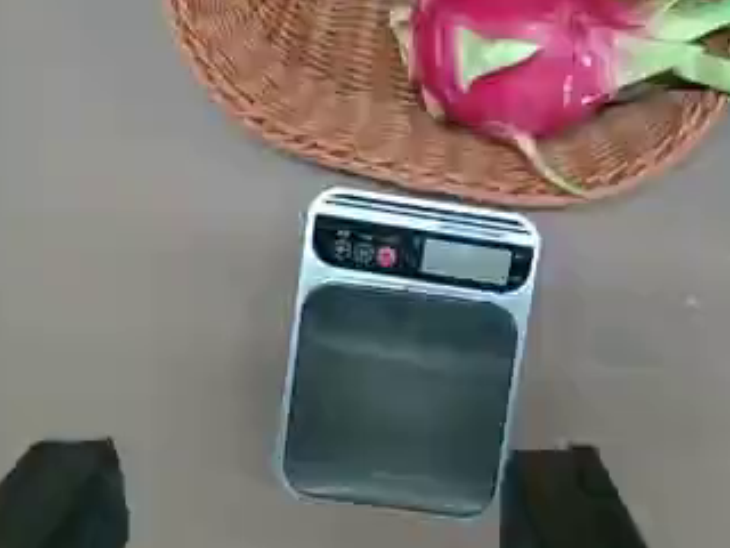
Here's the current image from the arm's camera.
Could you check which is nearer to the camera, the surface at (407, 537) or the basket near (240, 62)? The basket near (240, 62)
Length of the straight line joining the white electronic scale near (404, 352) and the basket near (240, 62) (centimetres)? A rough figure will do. 21 cm
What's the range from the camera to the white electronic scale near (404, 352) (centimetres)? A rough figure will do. 57 cm
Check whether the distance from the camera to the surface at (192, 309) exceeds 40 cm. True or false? True
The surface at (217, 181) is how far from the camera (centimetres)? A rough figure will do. 58 cm
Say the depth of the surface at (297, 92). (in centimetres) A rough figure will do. 54 cm
